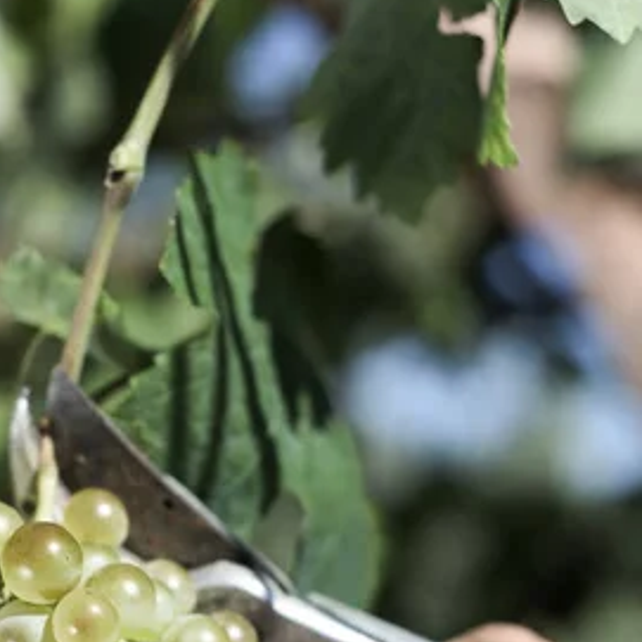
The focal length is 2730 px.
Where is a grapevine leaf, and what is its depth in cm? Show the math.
Location: (249, 401)
Endpoints: (183, 188), (335, 595)
Size in pixels = sqrt((335 - 183)^2 + (595 - 188)^2) = 434 px
Physical size ≈ 9.5 cm
Depth = focal length * physical size / size in pixels = 2730 * 9.5 / 434 = 59.8 cm
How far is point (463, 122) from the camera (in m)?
0.583
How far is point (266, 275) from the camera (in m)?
0.605
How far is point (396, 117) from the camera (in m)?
0.591
